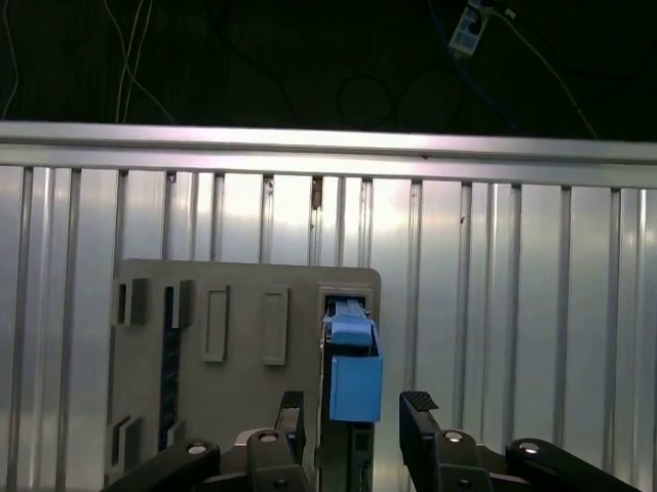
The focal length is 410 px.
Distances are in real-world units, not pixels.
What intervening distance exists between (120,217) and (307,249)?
15.7cm

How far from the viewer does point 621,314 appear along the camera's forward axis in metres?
0.322

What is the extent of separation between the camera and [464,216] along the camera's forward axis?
332mm

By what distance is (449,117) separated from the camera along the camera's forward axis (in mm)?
1156

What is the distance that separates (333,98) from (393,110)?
176mm

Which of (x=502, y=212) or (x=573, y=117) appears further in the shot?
(x=573, y=117)

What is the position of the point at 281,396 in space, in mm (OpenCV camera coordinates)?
(-34, 114, 317)

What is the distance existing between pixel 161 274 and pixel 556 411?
33.3 centimetres

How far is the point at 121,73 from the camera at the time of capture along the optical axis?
47.04 inches

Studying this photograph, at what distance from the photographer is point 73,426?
329 millimetres

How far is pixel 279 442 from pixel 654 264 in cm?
35.1

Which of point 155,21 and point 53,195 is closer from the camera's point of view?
point 53,195

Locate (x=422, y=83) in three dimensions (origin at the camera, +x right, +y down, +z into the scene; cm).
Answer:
(27.5, -47.8, 115.8)

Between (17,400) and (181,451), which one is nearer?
(181,451)

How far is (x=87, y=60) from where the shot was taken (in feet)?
3.942

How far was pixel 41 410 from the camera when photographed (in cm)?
33.1

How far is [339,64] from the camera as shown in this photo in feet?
3.826

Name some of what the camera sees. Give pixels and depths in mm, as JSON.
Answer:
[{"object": "blue plastic bracket", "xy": [356, 382], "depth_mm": 166}]
